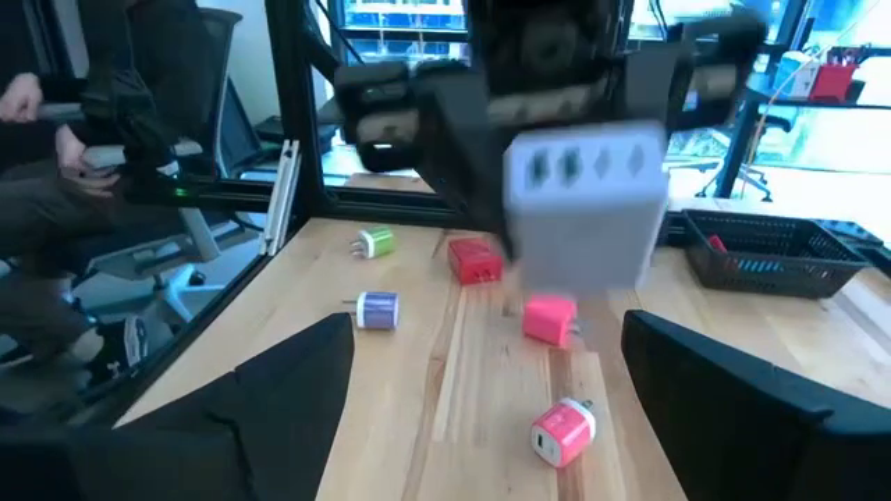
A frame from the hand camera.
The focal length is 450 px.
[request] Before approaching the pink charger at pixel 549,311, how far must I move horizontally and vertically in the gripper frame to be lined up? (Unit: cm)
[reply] Right 7.3 cm, then down 13.9 cm
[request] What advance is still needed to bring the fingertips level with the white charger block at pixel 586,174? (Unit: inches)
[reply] 1.5 in
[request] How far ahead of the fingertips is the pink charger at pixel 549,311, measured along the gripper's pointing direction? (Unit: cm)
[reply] 26.5 cm
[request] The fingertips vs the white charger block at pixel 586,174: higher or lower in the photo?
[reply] Lower
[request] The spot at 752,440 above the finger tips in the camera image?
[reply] No
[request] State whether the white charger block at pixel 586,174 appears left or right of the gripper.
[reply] Right
